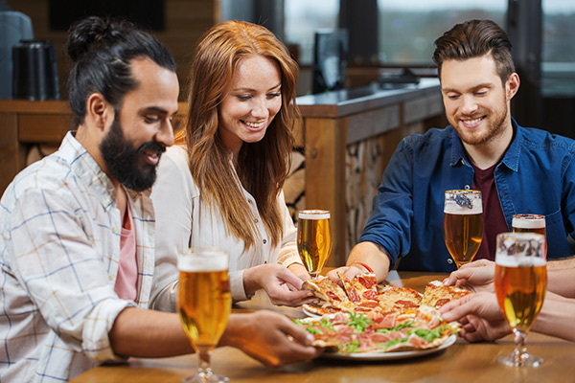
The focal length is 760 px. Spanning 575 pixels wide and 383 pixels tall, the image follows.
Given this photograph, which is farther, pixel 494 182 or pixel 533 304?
pixel 494 182

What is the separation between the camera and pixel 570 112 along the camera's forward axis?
747 centimetres

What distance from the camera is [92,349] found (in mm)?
1321

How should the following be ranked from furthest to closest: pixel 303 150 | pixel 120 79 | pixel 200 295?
pixel 303 150 > pixel 120 79 > pixel 200 295

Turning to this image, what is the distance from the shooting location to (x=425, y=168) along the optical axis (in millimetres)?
2469

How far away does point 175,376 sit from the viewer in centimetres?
127

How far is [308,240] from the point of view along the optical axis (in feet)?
5.68

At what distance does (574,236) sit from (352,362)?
1.23 meters

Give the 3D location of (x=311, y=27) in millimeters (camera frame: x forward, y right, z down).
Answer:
(8898, 287, -1931)

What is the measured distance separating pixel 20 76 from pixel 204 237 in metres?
2.34

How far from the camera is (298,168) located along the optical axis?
3627 millimetres

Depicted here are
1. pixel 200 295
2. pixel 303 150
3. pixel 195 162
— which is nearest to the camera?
pixel 200 295

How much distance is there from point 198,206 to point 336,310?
57 cm

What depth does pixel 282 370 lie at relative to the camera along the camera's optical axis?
1301 mm

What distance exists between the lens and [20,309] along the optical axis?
1.50 meters

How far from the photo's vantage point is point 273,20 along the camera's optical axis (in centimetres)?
891

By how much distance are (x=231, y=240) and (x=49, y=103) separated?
6.93 ft

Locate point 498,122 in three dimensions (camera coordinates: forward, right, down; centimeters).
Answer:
(230, 64, -21)

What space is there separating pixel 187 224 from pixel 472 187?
952mm

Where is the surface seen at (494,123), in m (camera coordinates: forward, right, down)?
(2.29, 0.63, -0.20)

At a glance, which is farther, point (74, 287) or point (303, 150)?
point (303, 150)

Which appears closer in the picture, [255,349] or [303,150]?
[255,349]

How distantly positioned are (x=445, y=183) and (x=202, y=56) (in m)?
0.89
